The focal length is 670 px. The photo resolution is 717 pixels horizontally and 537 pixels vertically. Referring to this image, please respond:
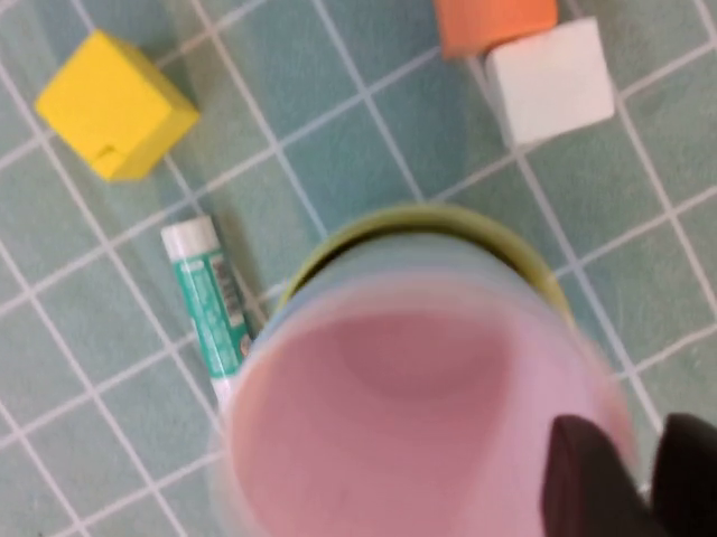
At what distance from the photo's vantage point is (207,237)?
27.0 cm

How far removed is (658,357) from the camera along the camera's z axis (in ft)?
0.916

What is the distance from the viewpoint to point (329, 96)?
0.877ft

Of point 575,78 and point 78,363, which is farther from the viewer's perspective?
point 78,363

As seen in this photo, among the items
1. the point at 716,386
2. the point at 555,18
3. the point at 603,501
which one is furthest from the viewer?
the point at 716,386

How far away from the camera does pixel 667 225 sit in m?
0.269

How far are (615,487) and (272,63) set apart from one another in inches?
8.71

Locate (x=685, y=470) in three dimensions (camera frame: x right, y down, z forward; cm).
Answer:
(5.1, 2.9, 10.3)

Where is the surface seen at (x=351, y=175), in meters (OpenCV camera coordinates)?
(0.000, -0.042, 0.273)

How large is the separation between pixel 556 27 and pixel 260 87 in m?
0.113

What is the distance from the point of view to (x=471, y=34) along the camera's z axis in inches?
9.09

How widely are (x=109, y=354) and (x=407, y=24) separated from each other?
185mm

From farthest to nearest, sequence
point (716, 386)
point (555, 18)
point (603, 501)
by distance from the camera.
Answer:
point (716, 386)
point (555, 18)
point (603, 501)

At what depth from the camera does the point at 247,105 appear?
271 millimetres

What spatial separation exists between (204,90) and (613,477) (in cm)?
22.7

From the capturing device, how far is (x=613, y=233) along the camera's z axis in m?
0.270

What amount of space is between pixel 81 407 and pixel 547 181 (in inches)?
8.71

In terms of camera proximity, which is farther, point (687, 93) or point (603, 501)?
point (687, 93)

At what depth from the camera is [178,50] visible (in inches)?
10.57

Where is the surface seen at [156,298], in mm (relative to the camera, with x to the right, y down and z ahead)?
(-83, 8, 289)

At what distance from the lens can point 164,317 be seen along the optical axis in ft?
0.954

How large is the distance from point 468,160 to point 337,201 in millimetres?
55
